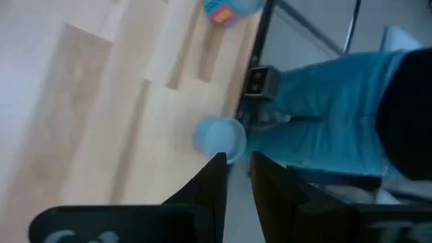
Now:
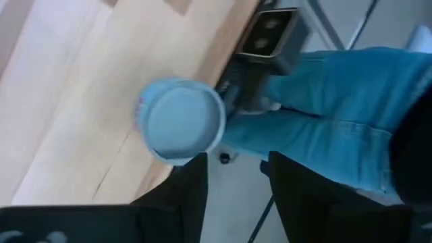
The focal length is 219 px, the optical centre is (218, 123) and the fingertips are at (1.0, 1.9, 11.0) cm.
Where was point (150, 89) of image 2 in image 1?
[201, 125]
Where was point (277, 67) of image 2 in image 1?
[266, 98]
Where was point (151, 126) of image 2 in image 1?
[205, 146]
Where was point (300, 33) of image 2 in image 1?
[275, 77]
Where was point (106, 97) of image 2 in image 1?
[179, 134]
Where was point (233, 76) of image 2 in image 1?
[244, 108]
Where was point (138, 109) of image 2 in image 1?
[196, 138]
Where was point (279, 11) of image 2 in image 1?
[261, 68]
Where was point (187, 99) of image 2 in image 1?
[222, 127]
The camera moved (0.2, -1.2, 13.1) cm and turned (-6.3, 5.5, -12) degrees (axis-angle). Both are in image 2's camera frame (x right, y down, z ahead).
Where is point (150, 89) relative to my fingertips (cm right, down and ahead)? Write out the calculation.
Same point in image 1: (201, 125)
Lens distortion: small
Without the rotation = (201, 125) rotated by (6.3, -5.5, 12) degrees = (182, 95)
Parallax in x = 182 - 150 = 32 px
Pixels from centre = 182 - 218 = -36 px
Depth = (focal length * move right - pixels from centre * move ahead) / parallax = (219 * 0.2 - (-36) * 13.1) / 32 = (43.8 - (-471.6)) / 32 = 515.4 / 32 = 16.1 cm
Right of the camera = (x - centre x) * depth / focal length = (150 - 218) * 16.1 / 219 = -5.0 cm
Down from the camera = (y - centre y) * depth / focal length = (89 - 123) * 16.1 / 219 = -2.5 cm
From the fingertips = (right, down, depth) - fingertips = (-5.0, -2.5, 16.1) - (1.0, 1.9, 11.0) = (-6.0, -4.4, 5.1) cm
Between the fingers? no
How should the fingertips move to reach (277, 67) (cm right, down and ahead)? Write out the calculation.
Same point in image 1: (266, 98)
Lens distortion: small
Without the rotation = (266, 98) rotated by (6.3, -5.5, 12) degrees = (252, 82)
Parallax in x = 252 - 277 = -25 px
Pixels from centre = 252 - 218 = 34 px
Depth = (focal length * move right - pixels from centre * move ahead) / parallax = (219 * 0.2 - 34 * 13.1) / (-25) = (43.8 - 445.4) / (-25) = -401.6 / (-25) = 16.1 cm
Right of the camera = (x - centre x) * depth / focal length = (277 - 218) * 16.1 / 219 = 4.3 cm
Down from the camera = (y - centre y) * depth / focal length = (67 - 123) * 16.1 / 219 = -4.1 cm
From the fingertips = (right, down, depth) - fingertips = (4.3, -4.1, 16.1) - (1.0, 1.9, 11.0) = (3.3, -6.0, 5.1) cm
Between the fingers? no
